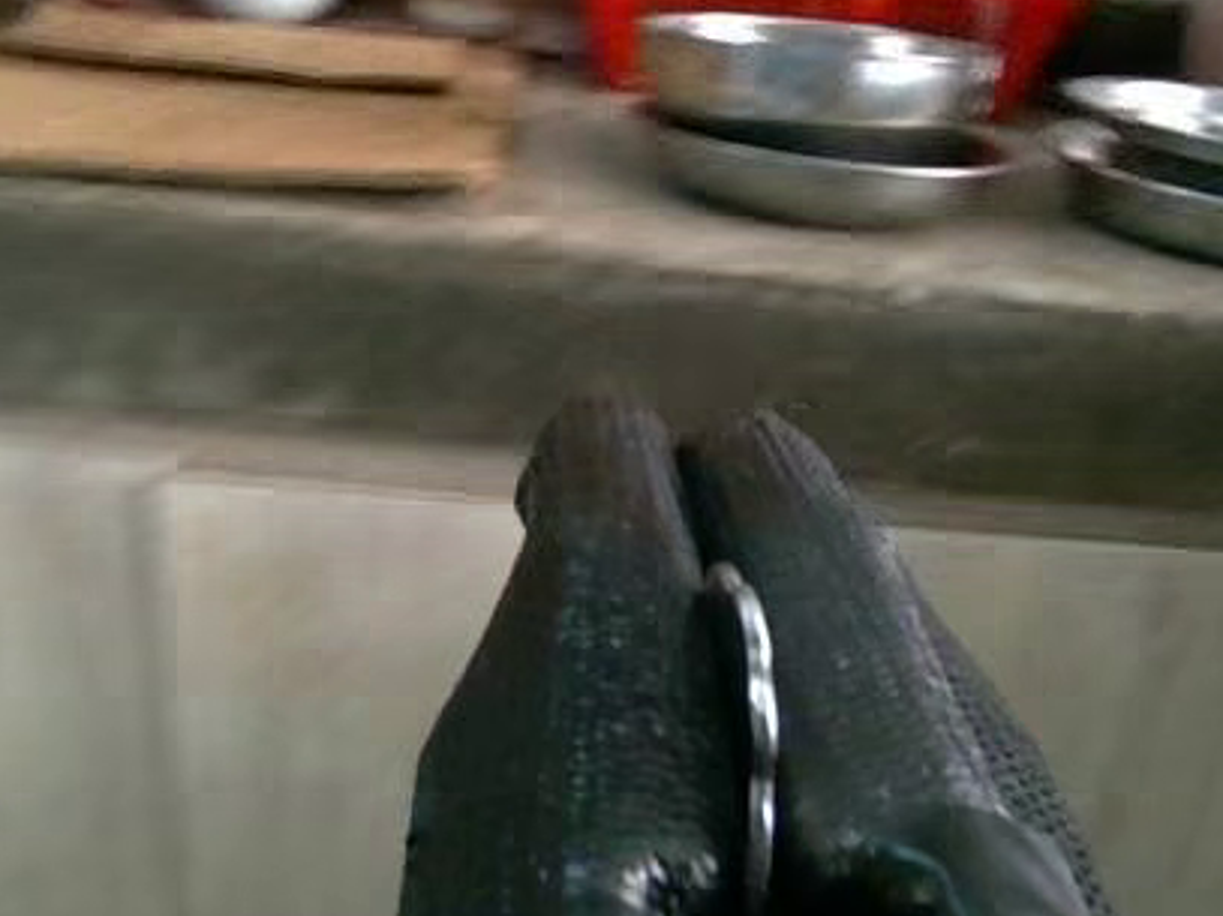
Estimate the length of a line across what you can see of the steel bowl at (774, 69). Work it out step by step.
Real span ≈ 13.5 cm
Endpoints: (644, 69), (999, 69)
Span in pixels = 999 - 644 = 355 px
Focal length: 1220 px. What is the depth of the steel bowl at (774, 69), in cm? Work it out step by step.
Distance from the camera = focal length × real span / span in pixels = 1220 × 13.5 / 355 = 46.4 cm
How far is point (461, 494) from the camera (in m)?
0.42
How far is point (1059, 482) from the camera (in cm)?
40.3
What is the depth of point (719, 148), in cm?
44.7
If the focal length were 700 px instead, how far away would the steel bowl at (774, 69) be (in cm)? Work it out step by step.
Distance from the camera = focal length × real span / span in pixels = 700 × 13.5 / 355 = 26.6 cm
